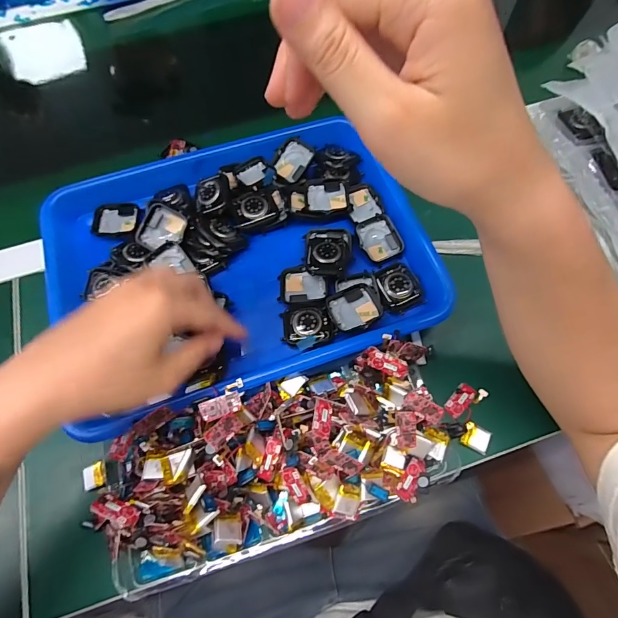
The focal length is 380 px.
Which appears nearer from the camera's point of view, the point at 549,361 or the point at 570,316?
the point at 570,316

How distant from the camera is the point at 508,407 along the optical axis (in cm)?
30.7

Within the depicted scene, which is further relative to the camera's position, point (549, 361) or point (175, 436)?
point (175, 436)

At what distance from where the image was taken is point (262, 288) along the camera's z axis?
339 millimetres

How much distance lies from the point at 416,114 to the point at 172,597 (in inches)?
20.96

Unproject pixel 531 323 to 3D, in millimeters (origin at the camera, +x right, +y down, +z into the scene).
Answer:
(126, 8, 215)

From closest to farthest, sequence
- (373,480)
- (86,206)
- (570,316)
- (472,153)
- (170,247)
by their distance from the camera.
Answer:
(472,153) < (570,316) < (373,480) < (170,247) < (86,206)

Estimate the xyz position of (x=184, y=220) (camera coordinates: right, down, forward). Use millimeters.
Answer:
(-113, -80, 344)

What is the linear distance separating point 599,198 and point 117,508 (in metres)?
0.471

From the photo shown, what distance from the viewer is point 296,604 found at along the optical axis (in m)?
0.407

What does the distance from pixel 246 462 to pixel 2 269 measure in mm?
345

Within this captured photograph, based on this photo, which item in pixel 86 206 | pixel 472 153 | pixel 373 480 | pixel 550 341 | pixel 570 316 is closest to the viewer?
pixel 472 153

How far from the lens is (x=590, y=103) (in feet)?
1.181

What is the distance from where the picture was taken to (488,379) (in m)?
0.318

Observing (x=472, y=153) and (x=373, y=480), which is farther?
(x=373, y=480)

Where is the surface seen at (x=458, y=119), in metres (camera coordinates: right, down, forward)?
(0.051, -0.064, 0.129)

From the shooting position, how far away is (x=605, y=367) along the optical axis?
21.3 cm

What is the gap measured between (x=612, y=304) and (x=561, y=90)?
315 millimetres

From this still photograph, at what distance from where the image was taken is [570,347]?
0.697 ft

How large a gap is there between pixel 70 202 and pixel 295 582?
18.22 inches

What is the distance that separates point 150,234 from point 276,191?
123 millimetres

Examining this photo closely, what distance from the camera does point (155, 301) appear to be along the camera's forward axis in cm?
21.7

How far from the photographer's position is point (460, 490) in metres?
0.473
